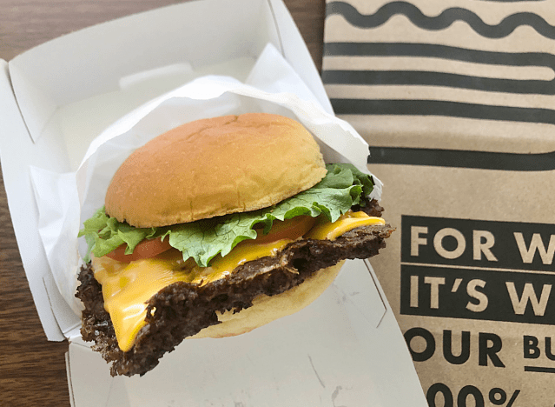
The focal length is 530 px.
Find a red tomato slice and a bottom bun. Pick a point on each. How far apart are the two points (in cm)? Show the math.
Red tomato slice: pixel (141, 250), depth ≈ 22.7 cm
Bottom bun: pixel (273, 306), depth ≈ 23.1 cm
Offset across the image ≈ 6.1 cm
Depth offset = 23.1 − 22.7 = 0.4 cm
Total distance = √(offset across the image² + depth offset²) = √(6.1² + 0.4²) = 6.1 cm
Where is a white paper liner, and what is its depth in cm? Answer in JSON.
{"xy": [164, 117], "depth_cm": 26.9}
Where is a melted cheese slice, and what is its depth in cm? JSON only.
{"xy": [173, 269], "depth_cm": 22.5}
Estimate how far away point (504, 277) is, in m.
0.29
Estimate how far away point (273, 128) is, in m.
0.24
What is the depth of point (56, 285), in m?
0.25
